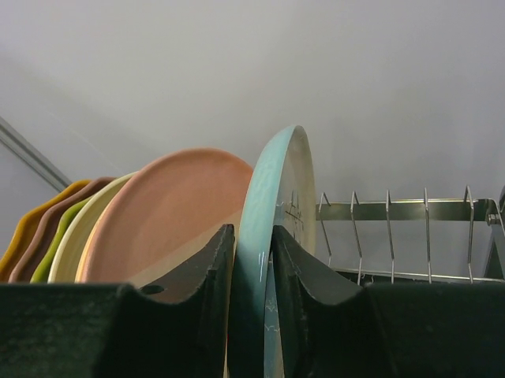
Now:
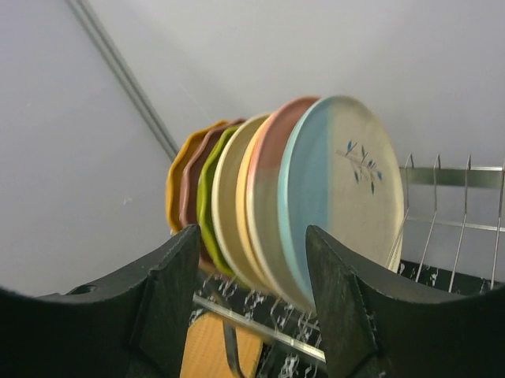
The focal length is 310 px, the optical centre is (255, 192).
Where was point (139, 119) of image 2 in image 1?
[9, 157]
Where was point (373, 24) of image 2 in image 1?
[259, 34]
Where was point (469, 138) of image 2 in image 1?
[383, 152]
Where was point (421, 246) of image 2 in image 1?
[353, 256]
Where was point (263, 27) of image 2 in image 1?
[131, 41]
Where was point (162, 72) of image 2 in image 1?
[23, 100]
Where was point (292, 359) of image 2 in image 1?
out of view
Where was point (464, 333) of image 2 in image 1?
on the gripper
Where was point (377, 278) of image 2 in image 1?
on the gripper
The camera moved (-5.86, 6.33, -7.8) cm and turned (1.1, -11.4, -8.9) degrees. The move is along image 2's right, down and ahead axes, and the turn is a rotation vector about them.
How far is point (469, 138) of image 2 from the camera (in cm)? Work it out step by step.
In image 1: (383, 152)
Lens distortion: small
Corrected for the turn = (383, 152) rotated by (-1.1, 11.4, 8.9) degrees = (467, 182)
Parallax in y = 182 - 138 = 44 px
Pixels from centre = 182 - 192 = -10 px
Depth = (focal length × move down - pixels from centre × move ahead) / parallax = (310 × 6.33 - (-10) × (-7.8)) / 44 = (1962.3 - 78) / 44 = 1884.3 / 44 = 42.8 cm
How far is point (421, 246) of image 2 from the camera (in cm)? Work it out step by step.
In image 1: (353, 256)
Lens distortion: small
Corrected for the turn = (353, 256) rotated by (-1.1, 11.4, 8.9) degrees = (414, 289)
Parallax in y = 289 - 246 = 43 px
Pixels from centre = 289 - 192 = 97 px
Depth = (focal length × move down - pixels from centre × move ahead) / parallax = (310 × 6.33 - 97 × (-7.8)) / 43 = (1962.3 - (-756.6)) / 43 = 2718.9 / 43 = 63.2 cm
